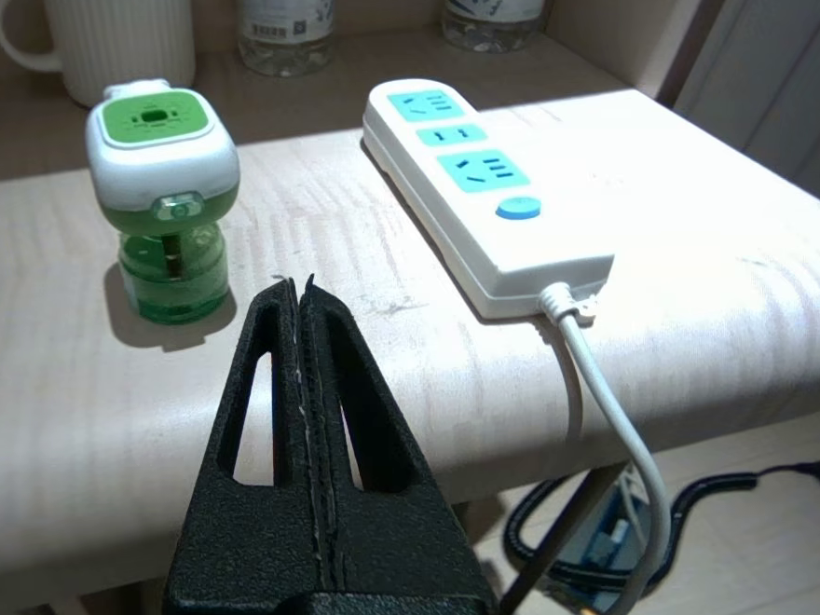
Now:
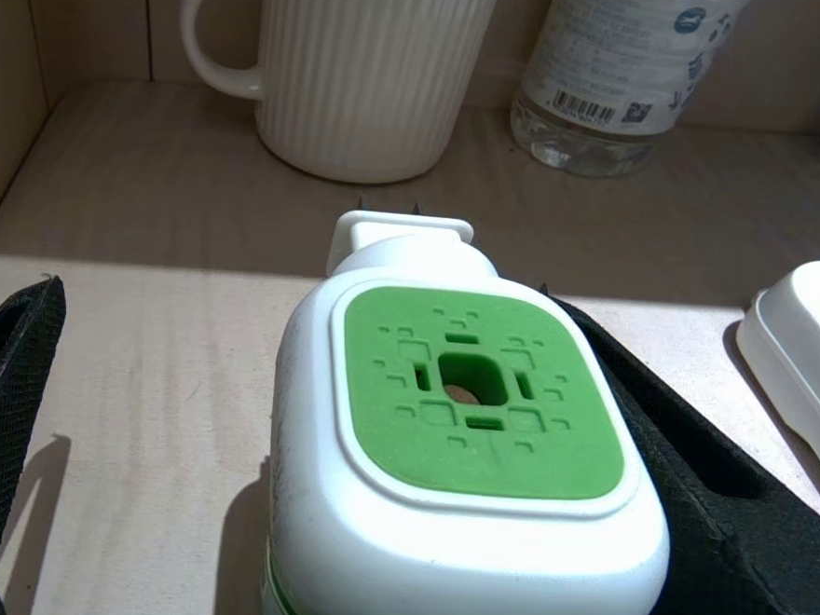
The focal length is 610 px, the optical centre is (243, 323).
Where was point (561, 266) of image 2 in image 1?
[268, 126]
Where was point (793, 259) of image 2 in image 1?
hidden
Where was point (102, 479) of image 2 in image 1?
[3, 273]
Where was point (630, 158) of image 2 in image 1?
[314, 58]
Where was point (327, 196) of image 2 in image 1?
hidden
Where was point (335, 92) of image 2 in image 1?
[104, 53]
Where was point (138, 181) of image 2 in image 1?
out of view
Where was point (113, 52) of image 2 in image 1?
out of view
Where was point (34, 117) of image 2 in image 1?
out of view
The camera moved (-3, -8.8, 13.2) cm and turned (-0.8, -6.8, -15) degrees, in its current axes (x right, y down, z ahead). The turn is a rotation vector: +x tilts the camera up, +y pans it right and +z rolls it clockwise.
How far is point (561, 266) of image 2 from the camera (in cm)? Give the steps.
In image 1: (268, 126)
Lens distortion: small
With the camera's turn undone = (268, 126) rotated by (0.8, 6.8, 15) degrees = (393, 136)
Shift in x = 393 - 561 = -168 px
Pixels from centre = 393 - 243 = 150 px
Depth = (focal length * move right - pixels from centre * move ahead) / shift = (610 * (-3) - 150 * 13.2) / (-168) = (-1830 - 1980) / (-168) = -3810 / (-168) = 22.7 cm
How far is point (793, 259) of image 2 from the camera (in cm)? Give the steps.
In image 1: hidden, so can't triangulate
Depth ≈ 24.0 cm
